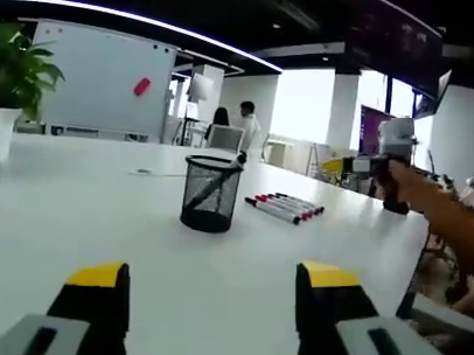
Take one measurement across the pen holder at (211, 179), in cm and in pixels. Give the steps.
Physical size ≈ 7.5 cm
Edges: (185, 192), (236, 197)
Size in pixels = √((236 − 185)² + (197 − 192)²) = 51 px
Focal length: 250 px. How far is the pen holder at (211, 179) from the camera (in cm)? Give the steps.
Distance from the camera = focal length × physical size / size in pixels = 250 × 7.5 / 51 = 36.8 cm
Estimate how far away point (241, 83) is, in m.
5.916
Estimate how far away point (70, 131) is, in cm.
127.8
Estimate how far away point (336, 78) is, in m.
4.451
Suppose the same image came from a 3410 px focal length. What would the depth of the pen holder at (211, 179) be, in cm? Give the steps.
Distance from the camera = focal length × physical size / size in pixels = 3410 × 7.5 / 51 = 501.5 cm
